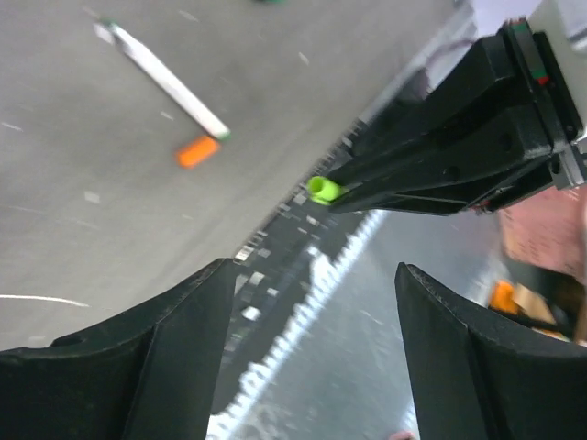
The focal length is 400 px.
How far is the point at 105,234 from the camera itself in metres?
0.275

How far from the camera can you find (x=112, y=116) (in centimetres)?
26.9

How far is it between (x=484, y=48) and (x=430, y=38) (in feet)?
1.489

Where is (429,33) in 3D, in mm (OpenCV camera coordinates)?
(195, -267, 554)

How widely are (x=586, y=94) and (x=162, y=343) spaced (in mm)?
168

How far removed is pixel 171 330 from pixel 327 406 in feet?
1.464

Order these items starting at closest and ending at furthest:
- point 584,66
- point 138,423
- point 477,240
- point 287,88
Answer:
point 138,423 → point 584,66 → point 287,88 → point 477,240

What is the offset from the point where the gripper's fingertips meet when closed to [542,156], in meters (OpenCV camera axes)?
(0.096, -0.045, 0.009)

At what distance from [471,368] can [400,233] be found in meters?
0.497

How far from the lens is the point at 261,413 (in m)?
0.399

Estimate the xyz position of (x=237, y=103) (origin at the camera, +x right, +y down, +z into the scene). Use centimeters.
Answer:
(-4.7, -9.8, 33.7)

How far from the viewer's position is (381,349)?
555 mm

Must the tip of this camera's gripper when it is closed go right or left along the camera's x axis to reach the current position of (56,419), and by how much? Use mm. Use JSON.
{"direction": "left", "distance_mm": 40}

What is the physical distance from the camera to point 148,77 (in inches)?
11.11

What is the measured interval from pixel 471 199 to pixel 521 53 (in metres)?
0.081

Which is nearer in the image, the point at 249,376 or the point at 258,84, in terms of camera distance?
the point at 258,84

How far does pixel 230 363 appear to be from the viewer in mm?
362

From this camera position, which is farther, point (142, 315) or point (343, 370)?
point (343, 370)

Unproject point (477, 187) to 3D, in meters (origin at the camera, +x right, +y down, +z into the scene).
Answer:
(0.097, -0.017, 0.203)

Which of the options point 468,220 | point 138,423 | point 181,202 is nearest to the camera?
point 138,423

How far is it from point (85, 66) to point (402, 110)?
38.2cm

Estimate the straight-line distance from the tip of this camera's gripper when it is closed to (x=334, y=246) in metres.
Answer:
0.304

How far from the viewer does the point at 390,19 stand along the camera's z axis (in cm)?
48.2

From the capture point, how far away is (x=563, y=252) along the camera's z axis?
2.564ft

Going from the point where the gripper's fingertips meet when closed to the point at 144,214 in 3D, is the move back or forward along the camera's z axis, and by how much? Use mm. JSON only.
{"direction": "forward", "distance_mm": 144}

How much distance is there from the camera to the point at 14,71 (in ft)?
0.754
